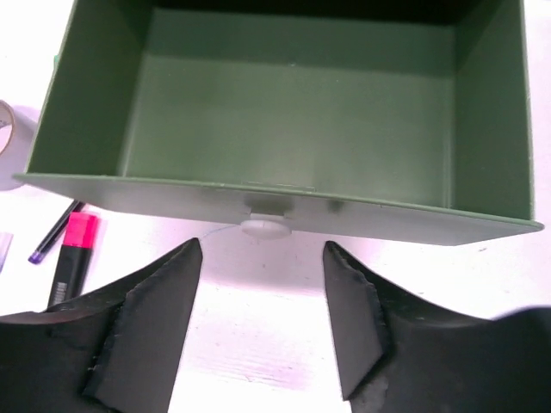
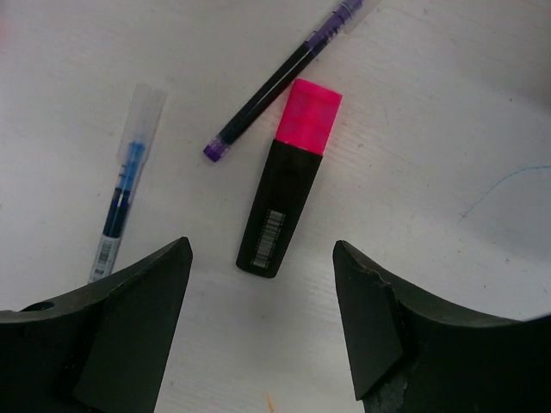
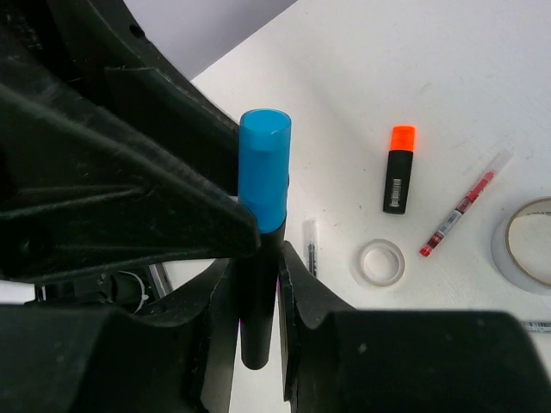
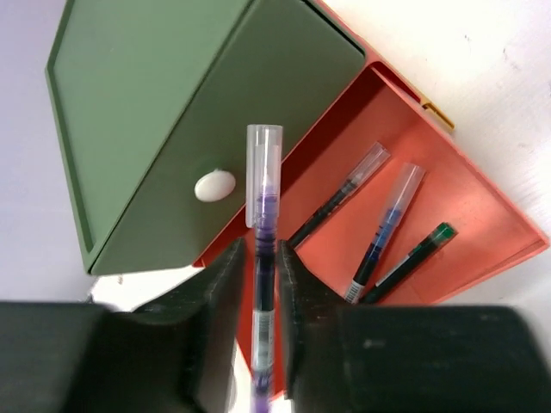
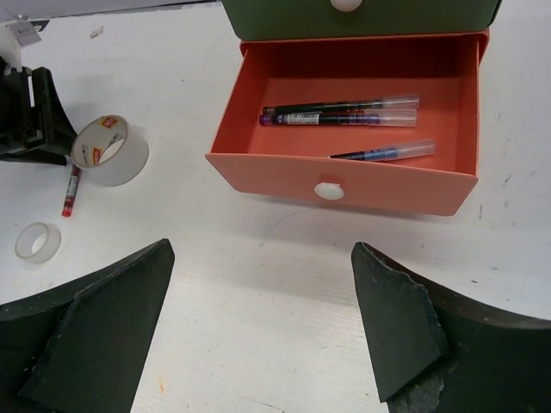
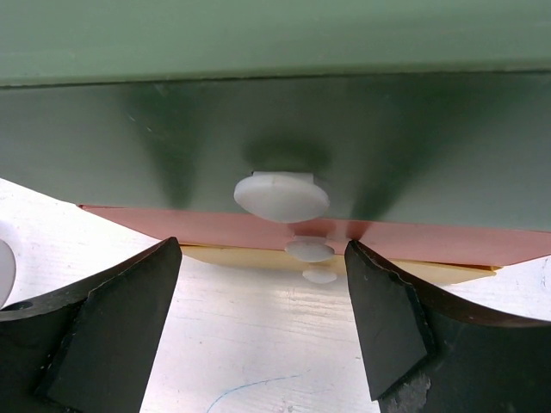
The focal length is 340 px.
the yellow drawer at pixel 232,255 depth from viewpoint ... 20.8 cm
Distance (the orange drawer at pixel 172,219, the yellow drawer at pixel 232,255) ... 7.3 cm
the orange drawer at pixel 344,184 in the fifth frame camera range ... 24.5 cm
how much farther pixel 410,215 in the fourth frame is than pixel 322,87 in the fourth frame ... 5.3 cm
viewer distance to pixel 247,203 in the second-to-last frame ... 38.7 cm
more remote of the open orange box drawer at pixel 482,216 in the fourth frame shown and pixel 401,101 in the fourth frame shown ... pixel 401,101 in the fourth frame shown
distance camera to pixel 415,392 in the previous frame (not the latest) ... 8.5 cm
